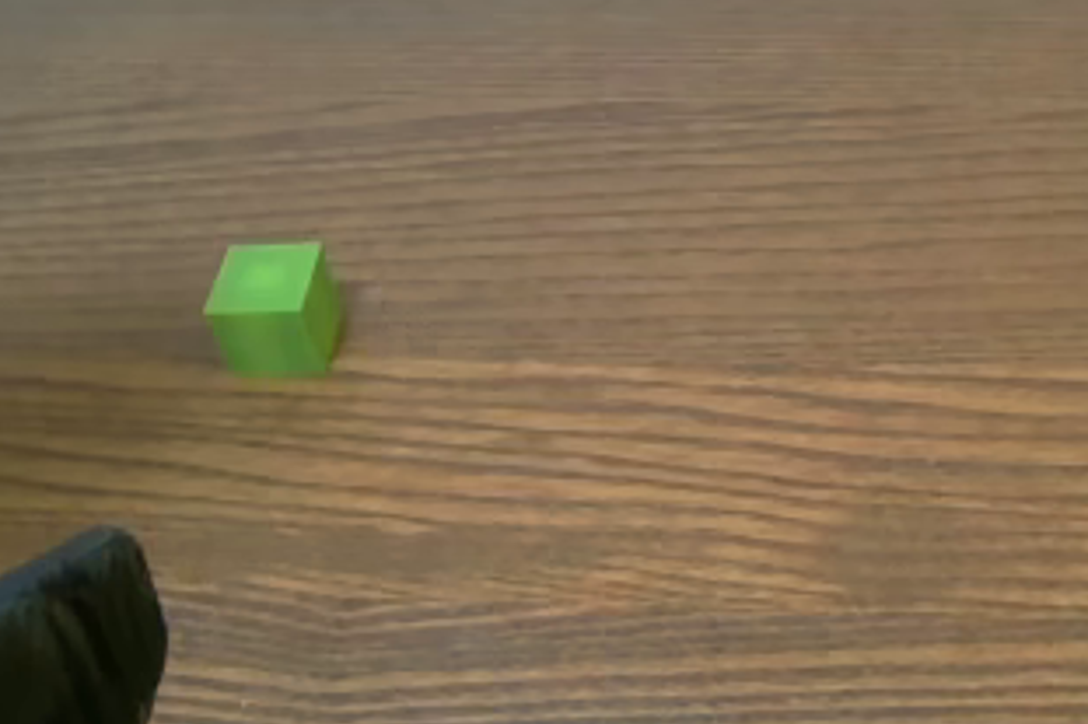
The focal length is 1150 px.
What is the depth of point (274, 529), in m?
0.280
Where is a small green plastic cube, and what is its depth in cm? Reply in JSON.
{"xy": [278, 306], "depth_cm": 30.8}
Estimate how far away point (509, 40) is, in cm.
44.2
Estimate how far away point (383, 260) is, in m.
0.353
